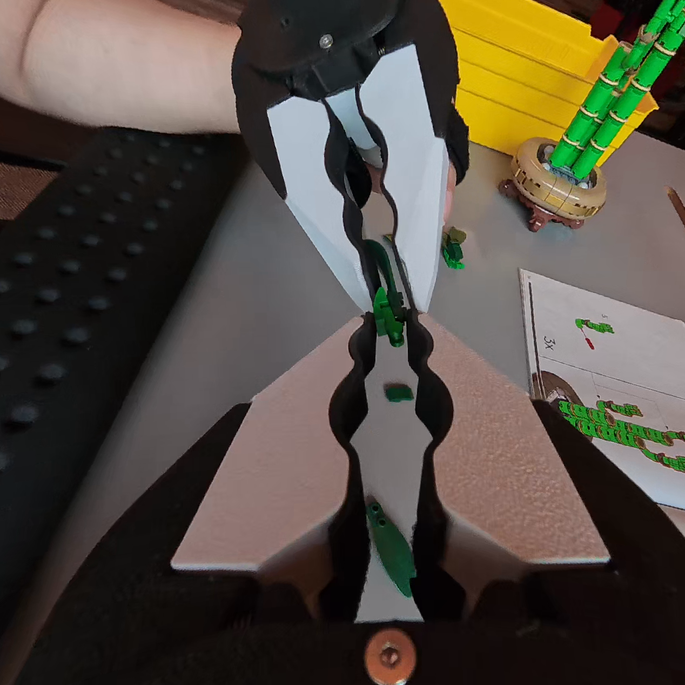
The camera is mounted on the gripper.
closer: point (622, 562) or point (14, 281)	point (622, 562)
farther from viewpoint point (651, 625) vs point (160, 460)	point (160, 460)
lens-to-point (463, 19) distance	22 in
